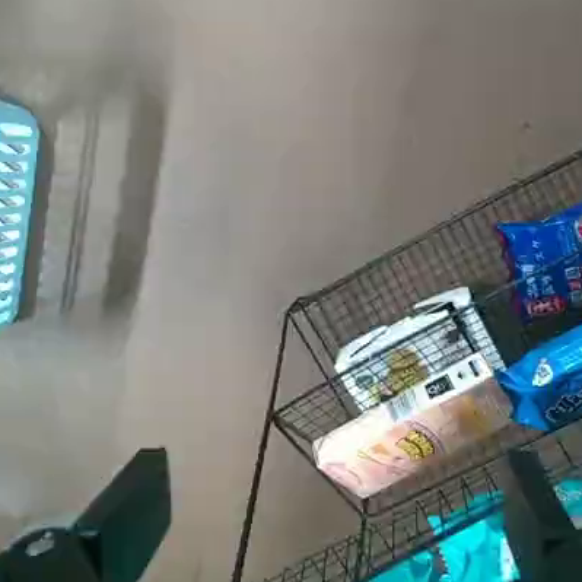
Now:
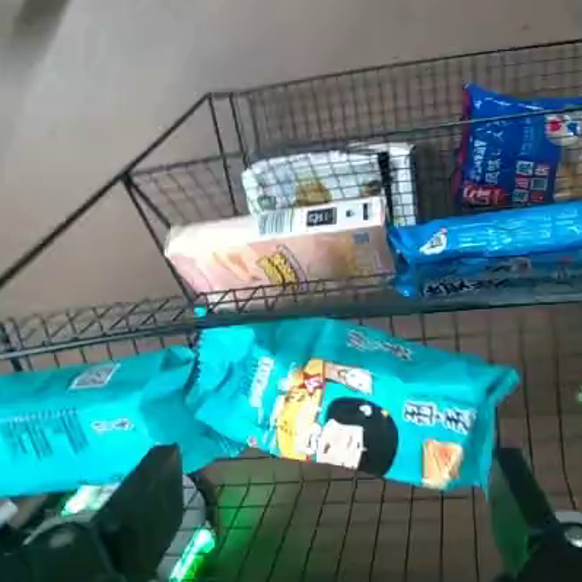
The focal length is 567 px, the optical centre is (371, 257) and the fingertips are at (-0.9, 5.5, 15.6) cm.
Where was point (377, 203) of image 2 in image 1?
[479, 358]
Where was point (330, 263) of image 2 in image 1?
[457, 421]
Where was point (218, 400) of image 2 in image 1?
out of view
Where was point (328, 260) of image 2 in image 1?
[456, 419]
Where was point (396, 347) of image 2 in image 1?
out of view
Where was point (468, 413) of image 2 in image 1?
out of view
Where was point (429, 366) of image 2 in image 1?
out of view
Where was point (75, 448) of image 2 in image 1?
out of view
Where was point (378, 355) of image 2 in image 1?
out of view
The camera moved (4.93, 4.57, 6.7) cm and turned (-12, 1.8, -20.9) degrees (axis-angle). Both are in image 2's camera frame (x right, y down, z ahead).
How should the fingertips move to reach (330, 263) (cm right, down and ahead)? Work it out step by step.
Same point in image 1: (457, 421)
Lens distortion: small
Corrected for the turn = (457, 421) rotated by (12, -1.8, 20.9) degrees = (396, 316)
Disparity in x = 396 - 330 = 66 px
Pixels from centre = 396 - 371 = 25 px
Depth = (focal length * move right - pixels from centre * move ahead) / disparity = (567 * 4.93 - 25 * 6.7) / 66 = (2795.31 - 167.5) / 66 = 2627.81 / 66 = 39.8 cm
Right of the camera = (x - centre x) * depth / focal length = (330 - 371) * 39.8 / 567 = -2.9 cm
Down from the camera = (y - centre y) * depth / focal length = (263 - 257) * 39.8 / 567 = 0.4 cm
From the fingertips = (right, down, depth) - fingertips = (-2.9, 0.4, 39.8) - (-0.9, 5.5, 15.6) = (-2.0, -5.1, 24.2) cm
Is that point where the fingertips would close? no
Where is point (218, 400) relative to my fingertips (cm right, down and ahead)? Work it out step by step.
Same point in image 1: out of view, so can't triangulate
Depth by eye ≈ 21.7 cm
Right of the camera = (x - centre x) * depth / focal length = (218 - 371) * 21.7 / 567 = -5.9 cm
Down from the camera = (y - centre y) * depth / focal length = (400 - 257) * 21.7 / 567 = 5.5 cm
From the fingertips = (right, down, depth) - fingertips = (-5.9, 5.5, 21.7) - (-0.9, 5.5, 15.6) = (-5.0, 0.0, 6.1) cm
Is that point where the fingertips would close? no
